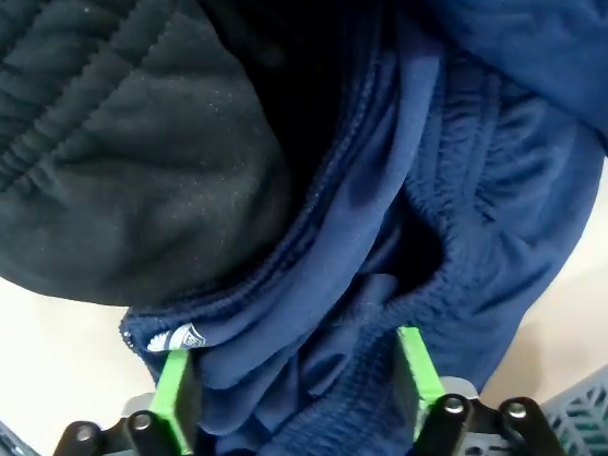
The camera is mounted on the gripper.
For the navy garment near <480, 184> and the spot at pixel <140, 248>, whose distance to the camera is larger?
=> navy garment near <480, 184>
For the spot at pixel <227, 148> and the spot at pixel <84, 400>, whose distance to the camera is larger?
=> spot at pixel <84, 400>
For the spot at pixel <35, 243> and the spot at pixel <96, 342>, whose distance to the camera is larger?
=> spot at pixel <96, 342>
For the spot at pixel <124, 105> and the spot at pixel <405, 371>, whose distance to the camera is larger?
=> spot at pixel <405, 371>
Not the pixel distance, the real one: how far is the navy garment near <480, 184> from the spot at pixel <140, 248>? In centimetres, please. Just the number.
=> 10.1
